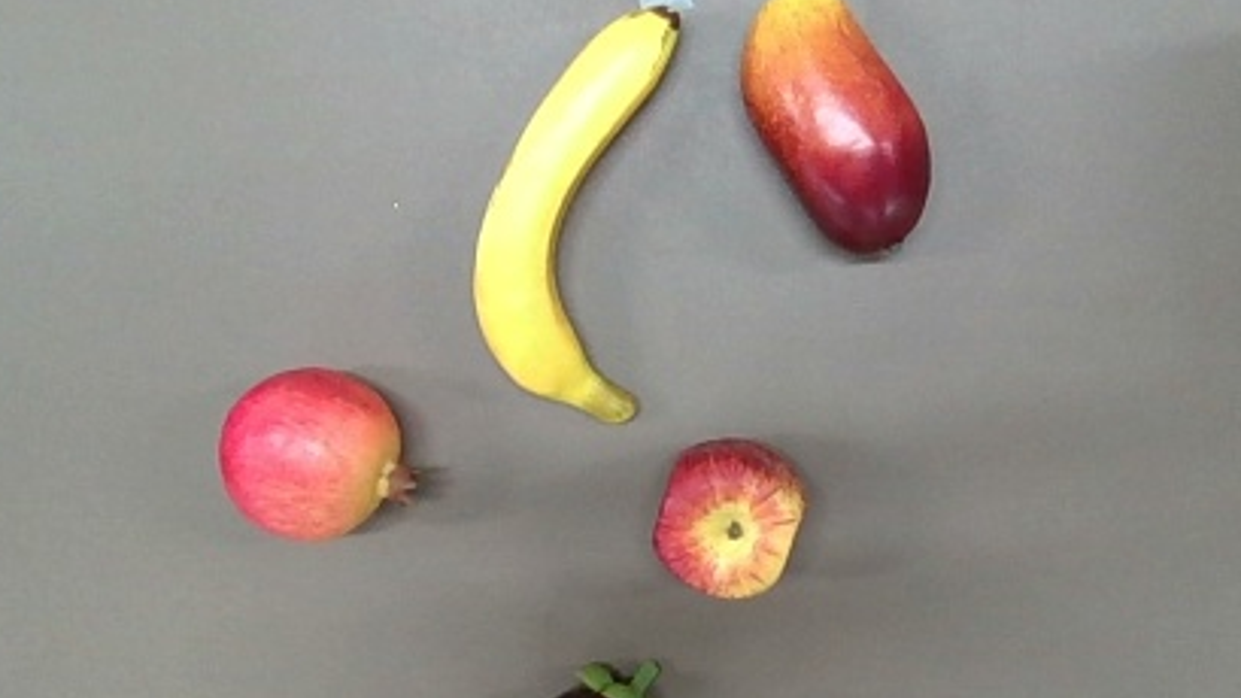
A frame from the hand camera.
### A scan reads the image's pixels row by row starting from the top. Which does it reach first, the apple or the banana?
A) the apple
B) the banana
B

### Which horizontal direction in the image must a gripper holding the apple go to deliver it to the plainer red fruit at pixel column 311, row 456, left or right?
A) right
B) left
B

### Suppose the red-and-yellow mango gets towed away from the plainer red fruit at pixel column 311, row 456. Which side of the red-and-yellow mango is at the front, right or left?
A) left
B) right
B

### To keep the red-and-yellow mango in view, which half of the photo should you cover, the left or right?
A) right
B) left
B

